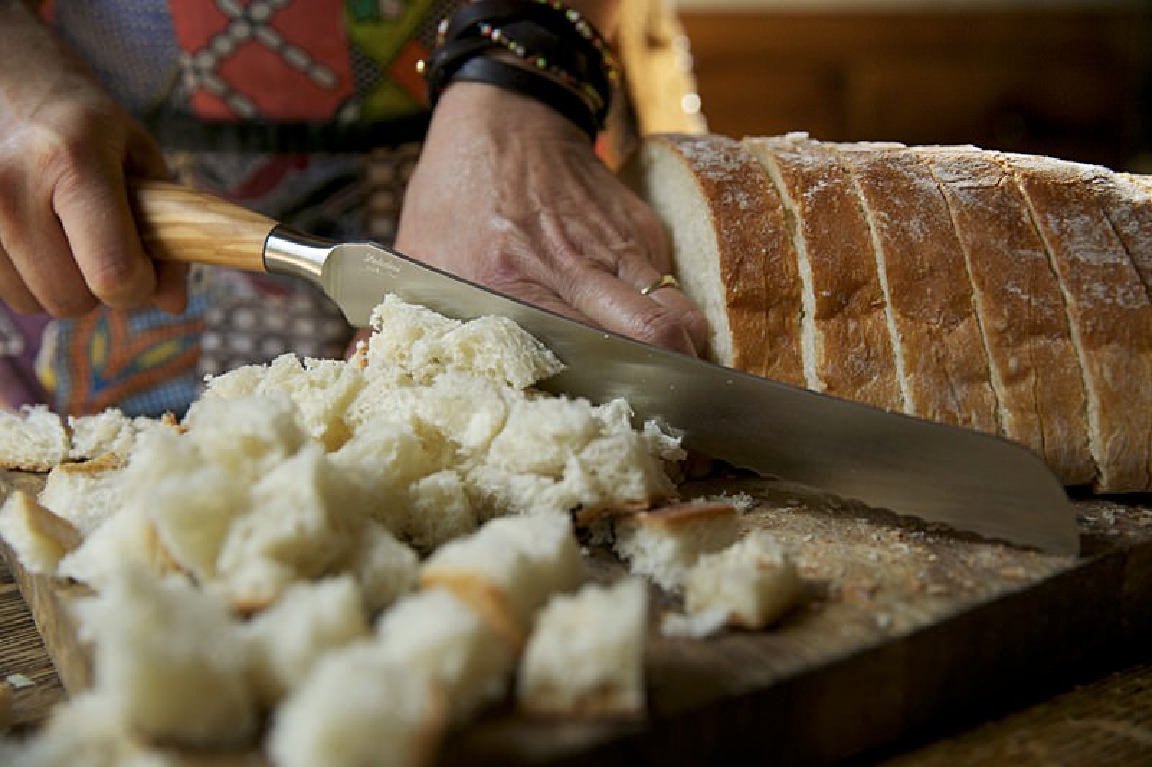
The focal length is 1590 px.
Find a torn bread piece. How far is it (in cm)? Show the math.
Pixel: (454, 347)
Opposite edges: (372, 336), (560, 363)
Size in the image = sqrt((560 - 372)^2 + (363 - 336)^2) = 190 px
True size ≈ 5.9 cm
Distance from the camera = focal length * true size / size in the image = 1590 * 5.9 / 190 = 49.4 cm
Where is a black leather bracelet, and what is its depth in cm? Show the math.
Pixel: (529, 88)
Opposite edges: (467, 61), (598, 125)
Size in the image = sqrt((598 - 467)^2 + (125 - 61)^2) = 146 px
True size ≈ 5.6 cm
Distance from the camera = focal length * true size / size in the image = 1590 * 5.6 / 146 = 61.0 cm
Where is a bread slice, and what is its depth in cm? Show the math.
Pixel: (1017, 311)
Opposite edges: (962, 147), (1074, 484)
Size in the image = sqrt((1074 - 962)^2 + (484 - 147)^2) = 355 px
True size ≈ 11.3 cm
Distance from the camera = focal length * true size / size in the image = 1590 * 11.3 / 355 = 50.6 cm
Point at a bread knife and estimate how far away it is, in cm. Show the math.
Pixel: (666, 384)
Opposite edges: (133, 197), (1076, 528)
Size in the image = sqrt((1076 - 133)^2 + (528 - 197)^2) = 999 px
True size ≈ 30.1 cm
Distance from the camera = focal length * true size / size in the image = 1590 * 30.1 / 999 = 47.9 cm
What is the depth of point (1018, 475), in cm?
43.9
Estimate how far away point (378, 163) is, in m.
0.708
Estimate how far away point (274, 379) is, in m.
0.492
